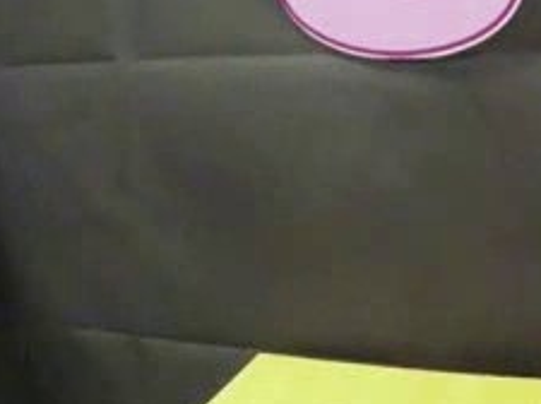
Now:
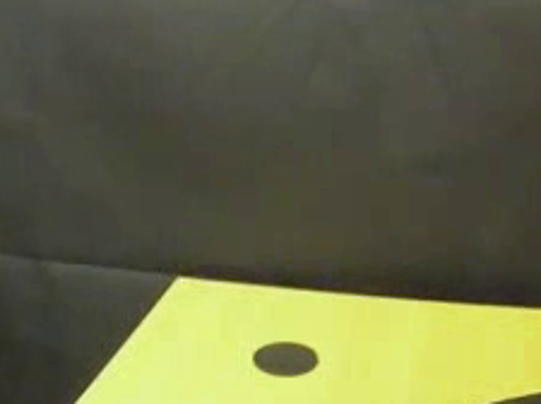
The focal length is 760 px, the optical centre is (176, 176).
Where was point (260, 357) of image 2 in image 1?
out of view
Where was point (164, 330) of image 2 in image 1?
[233, 403]
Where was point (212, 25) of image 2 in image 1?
[282, 116]
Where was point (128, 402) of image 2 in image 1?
out of view
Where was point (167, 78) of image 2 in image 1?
[244, 168]
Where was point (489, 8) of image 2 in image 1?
out of view
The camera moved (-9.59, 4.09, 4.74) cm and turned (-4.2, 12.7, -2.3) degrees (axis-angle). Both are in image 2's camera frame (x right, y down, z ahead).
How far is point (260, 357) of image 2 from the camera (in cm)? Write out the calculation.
In image 1: out of view, so can't triangulate
Estimated depth ≈ 56.6 cm
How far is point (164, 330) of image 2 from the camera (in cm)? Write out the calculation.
In image 1: (233, 403)
Lens distortion: too large to triangulate
Estimated depth ≈ 60.8 cm
